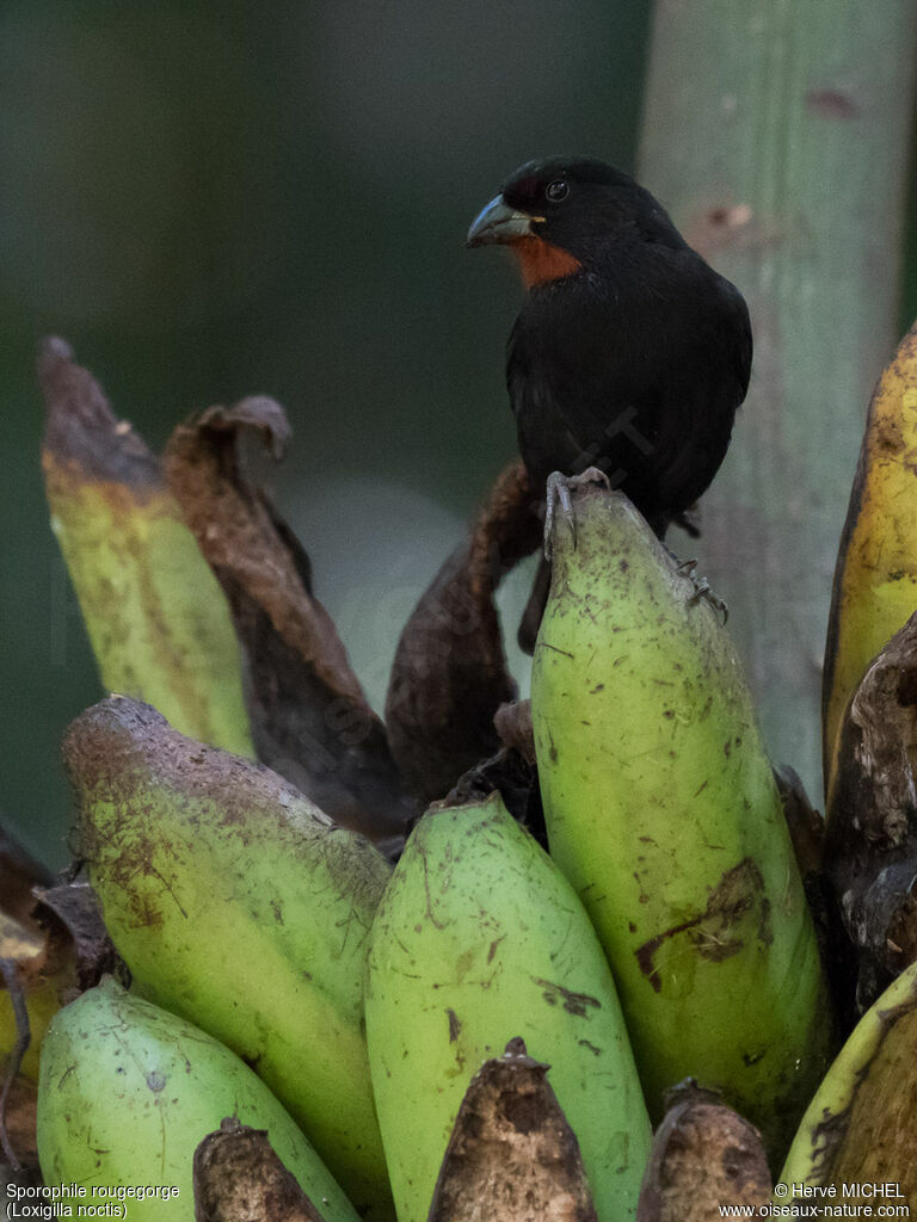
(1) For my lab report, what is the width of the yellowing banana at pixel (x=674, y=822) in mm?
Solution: 35 mm
